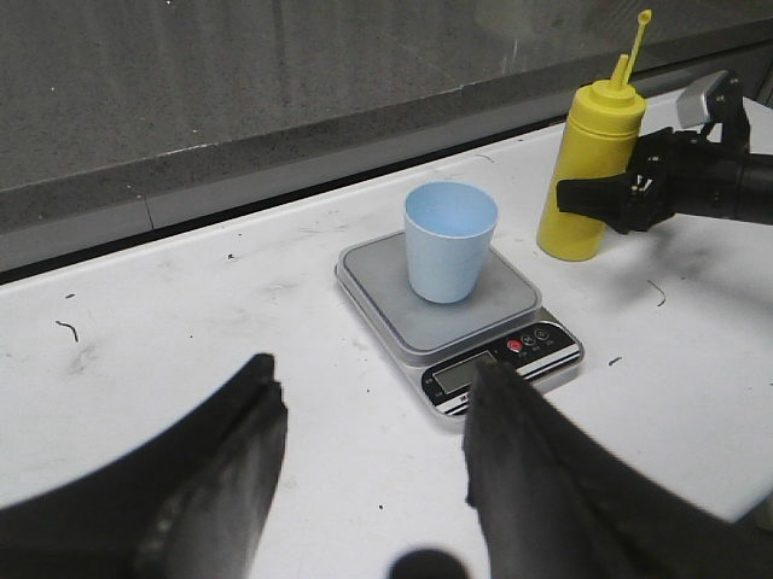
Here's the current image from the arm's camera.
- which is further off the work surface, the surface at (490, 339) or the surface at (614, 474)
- the surface at (614, 474)
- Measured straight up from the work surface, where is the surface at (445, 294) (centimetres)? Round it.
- about 5 cm
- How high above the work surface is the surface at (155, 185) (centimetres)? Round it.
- about 7 cm
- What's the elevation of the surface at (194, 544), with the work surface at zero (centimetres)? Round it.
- about 32 cm
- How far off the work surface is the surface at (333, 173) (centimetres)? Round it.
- about 2 cm
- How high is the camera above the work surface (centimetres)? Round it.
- about 39 cm
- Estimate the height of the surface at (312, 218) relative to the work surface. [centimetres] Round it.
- about 0 cm
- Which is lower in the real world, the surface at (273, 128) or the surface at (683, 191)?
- the surface at (273, 128)
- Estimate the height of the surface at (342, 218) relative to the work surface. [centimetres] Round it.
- about 0 cm
